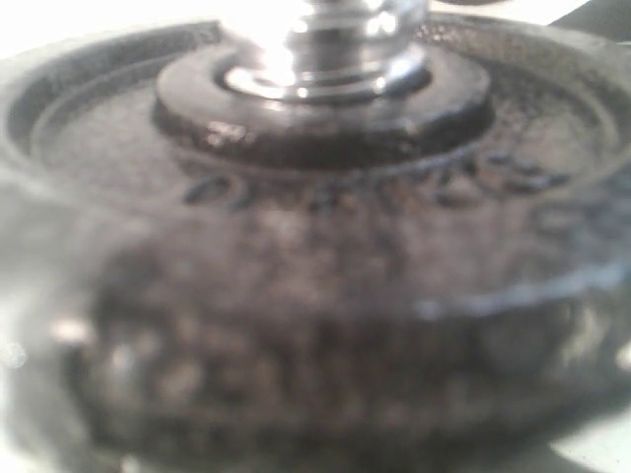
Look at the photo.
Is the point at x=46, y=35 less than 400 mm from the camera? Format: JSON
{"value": true}

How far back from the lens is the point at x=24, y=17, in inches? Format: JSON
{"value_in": 10.6}

